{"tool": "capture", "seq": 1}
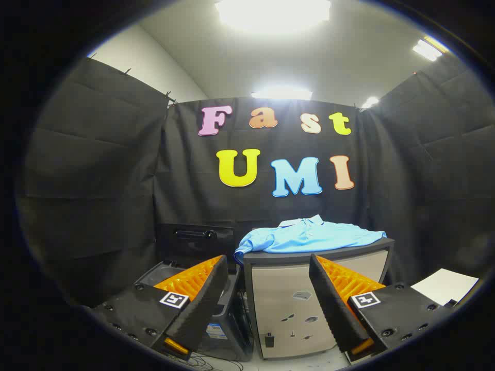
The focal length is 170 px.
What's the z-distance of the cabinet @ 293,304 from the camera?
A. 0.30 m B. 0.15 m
A

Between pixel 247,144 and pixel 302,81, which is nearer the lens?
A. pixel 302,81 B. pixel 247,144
B

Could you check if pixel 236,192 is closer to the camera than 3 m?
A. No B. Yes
B

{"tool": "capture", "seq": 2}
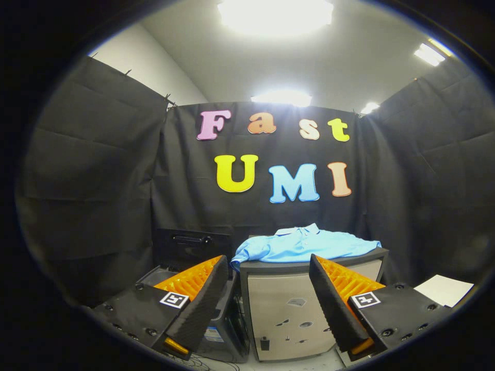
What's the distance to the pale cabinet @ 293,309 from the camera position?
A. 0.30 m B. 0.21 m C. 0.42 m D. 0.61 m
A

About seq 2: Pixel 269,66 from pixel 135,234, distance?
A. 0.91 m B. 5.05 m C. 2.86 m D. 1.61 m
C

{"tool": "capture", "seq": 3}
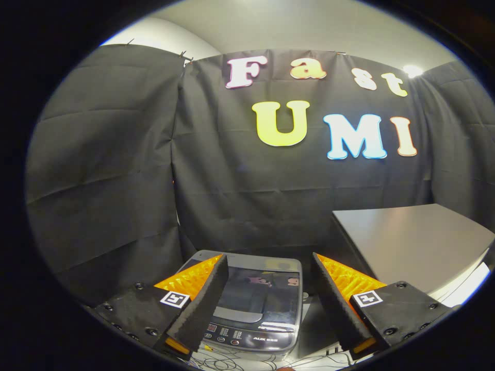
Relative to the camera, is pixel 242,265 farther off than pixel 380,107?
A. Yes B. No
B

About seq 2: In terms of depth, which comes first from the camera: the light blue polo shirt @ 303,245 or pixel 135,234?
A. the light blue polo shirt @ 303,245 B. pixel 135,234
A

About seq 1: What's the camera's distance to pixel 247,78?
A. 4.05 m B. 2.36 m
B

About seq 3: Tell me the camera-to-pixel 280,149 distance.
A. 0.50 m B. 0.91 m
B

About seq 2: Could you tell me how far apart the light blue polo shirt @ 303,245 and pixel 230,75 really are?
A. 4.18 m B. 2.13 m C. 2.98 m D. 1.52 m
C

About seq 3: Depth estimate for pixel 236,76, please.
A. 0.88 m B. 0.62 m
A

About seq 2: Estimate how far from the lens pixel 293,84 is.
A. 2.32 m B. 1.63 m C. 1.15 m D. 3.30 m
A

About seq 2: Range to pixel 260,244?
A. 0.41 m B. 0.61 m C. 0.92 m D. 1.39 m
A

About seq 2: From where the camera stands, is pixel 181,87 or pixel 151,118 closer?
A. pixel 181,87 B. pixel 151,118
B

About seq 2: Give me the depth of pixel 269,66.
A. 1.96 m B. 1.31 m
A

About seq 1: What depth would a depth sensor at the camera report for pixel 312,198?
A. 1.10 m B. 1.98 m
A

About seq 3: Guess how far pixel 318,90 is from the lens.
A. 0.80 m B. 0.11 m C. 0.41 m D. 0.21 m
A

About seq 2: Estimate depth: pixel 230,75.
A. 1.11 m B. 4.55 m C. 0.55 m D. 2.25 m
D

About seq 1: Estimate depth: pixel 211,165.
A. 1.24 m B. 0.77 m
A

